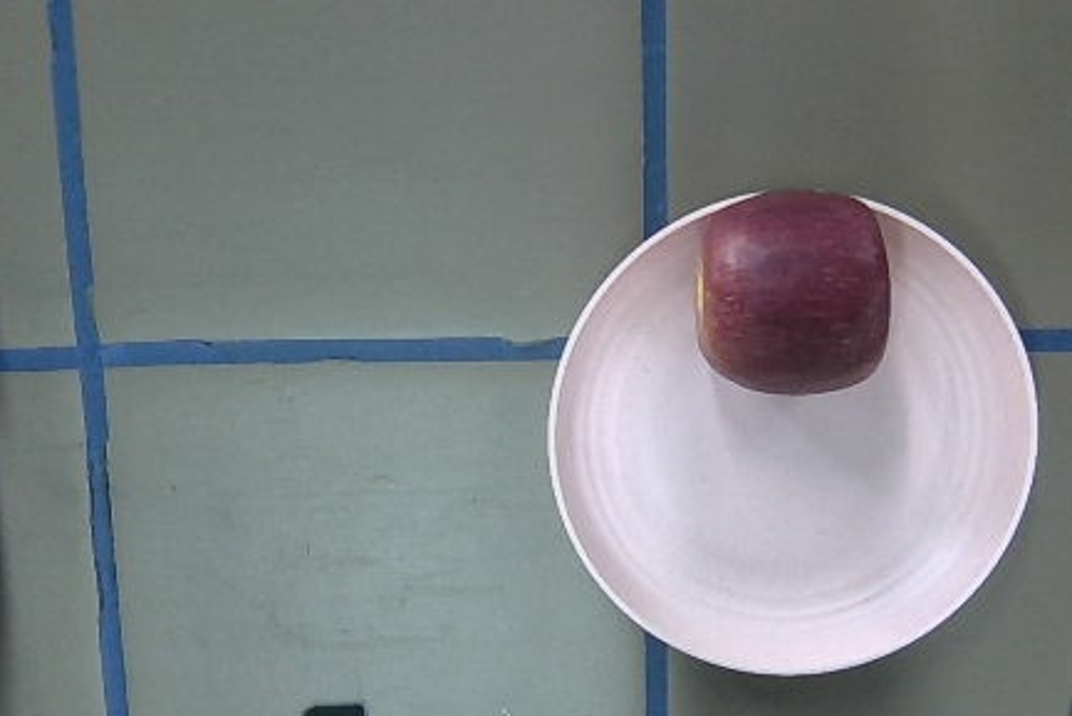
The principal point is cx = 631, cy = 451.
<question>If the camera's axes are x right, y forward, z up, what are the coordinates of the apple relative to the camera, in centimeters?</question>
<answer>(5.7, 40.6, 5.9)</answer>
